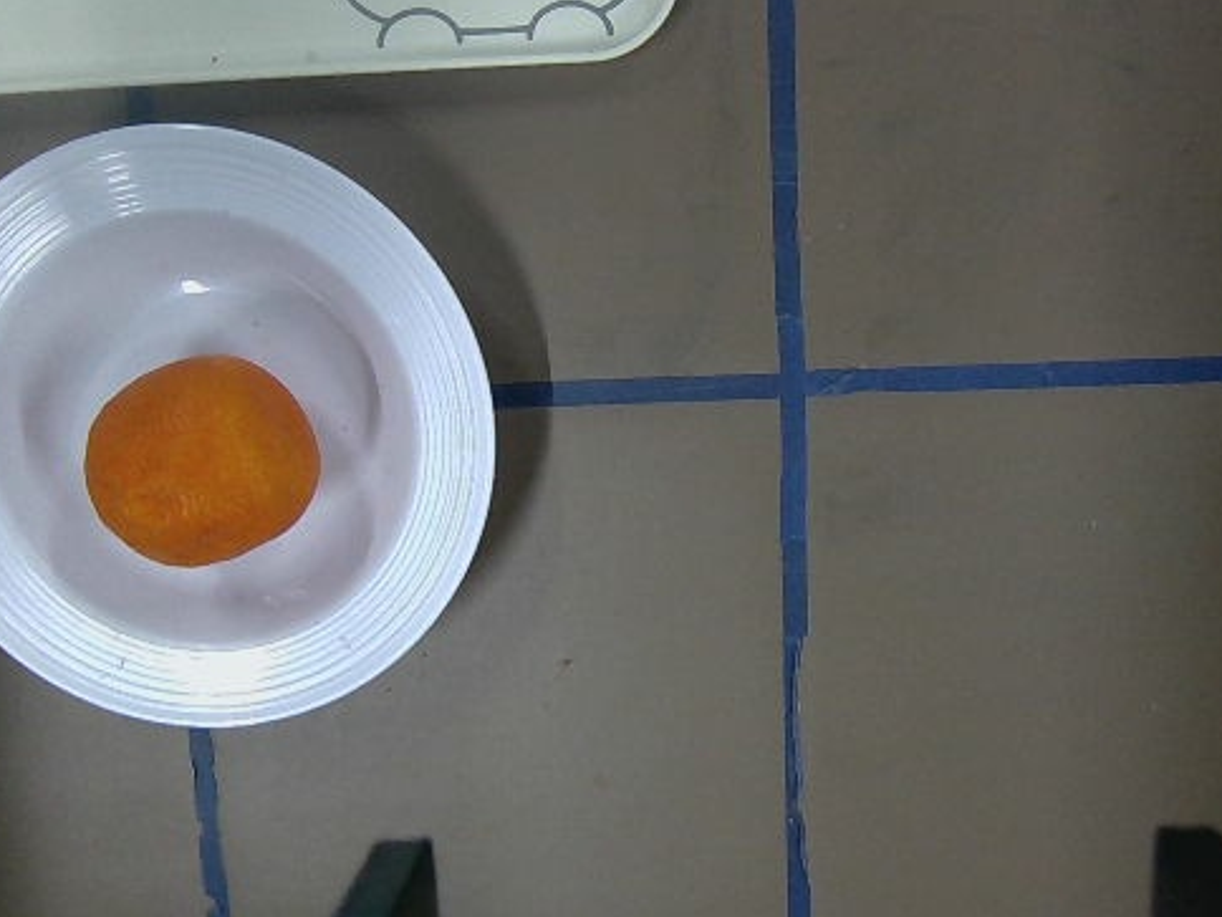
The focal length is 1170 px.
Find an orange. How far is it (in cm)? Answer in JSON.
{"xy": [203, 448], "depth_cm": 39.2}
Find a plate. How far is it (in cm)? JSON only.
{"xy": [135, 251], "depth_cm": 43.1}
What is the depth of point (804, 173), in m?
0.444
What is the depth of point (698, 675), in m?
0.474
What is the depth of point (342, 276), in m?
0.424
